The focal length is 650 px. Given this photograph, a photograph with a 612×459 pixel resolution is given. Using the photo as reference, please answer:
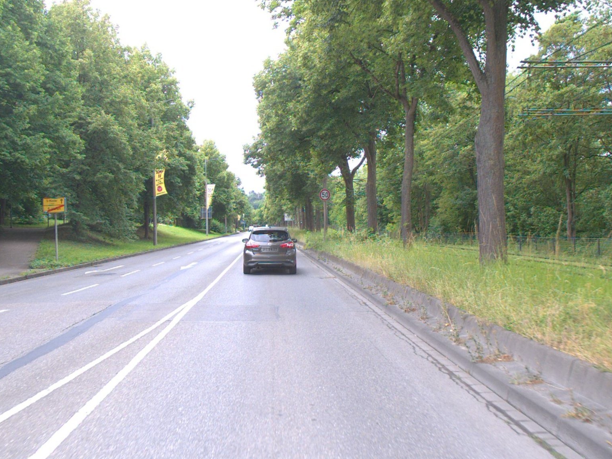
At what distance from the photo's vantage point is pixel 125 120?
133 ft

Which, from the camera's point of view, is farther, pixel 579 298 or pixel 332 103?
pixel 332 103

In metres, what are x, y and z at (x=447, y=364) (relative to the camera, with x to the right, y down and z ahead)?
(1.62, 1.48, 7.48)

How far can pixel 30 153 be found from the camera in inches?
1033

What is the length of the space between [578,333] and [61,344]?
6242 mm

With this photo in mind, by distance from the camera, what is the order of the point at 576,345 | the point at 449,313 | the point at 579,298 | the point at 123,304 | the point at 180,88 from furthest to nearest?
1. the point at 180,88
2. the point at 123,304
3. the point at 449,313
4. the point at 579,298
5. the point at 576,345

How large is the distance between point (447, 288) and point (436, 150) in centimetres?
5029

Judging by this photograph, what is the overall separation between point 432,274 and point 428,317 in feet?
4.57

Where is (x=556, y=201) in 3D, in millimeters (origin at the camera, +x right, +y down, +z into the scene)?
(17224, -1854, 45083)

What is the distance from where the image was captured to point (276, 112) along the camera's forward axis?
30.1 metres

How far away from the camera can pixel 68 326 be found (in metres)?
9.92

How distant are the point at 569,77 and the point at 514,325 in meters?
34.4

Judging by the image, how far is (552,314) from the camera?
7915 mm

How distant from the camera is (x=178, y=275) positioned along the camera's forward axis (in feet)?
66.2

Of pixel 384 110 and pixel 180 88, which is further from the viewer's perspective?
pixel 180 88

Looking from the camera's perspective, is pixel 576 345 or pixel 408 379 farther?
pixel 408 379

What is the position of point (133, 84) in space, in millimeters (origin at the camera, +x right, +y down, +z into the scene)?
(-12782, -10232, 47541)

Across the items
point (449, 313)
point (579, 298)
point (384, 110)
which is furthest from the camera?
point (384, 110)

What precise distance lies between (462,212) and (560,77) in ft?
75.8

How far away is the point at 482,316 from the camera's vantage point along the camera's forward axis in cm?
832

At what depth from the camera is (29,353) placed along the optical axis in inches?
306

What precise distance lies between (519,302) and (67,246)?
34.8 m

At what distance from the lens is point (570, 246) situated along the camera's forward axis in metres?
36.0
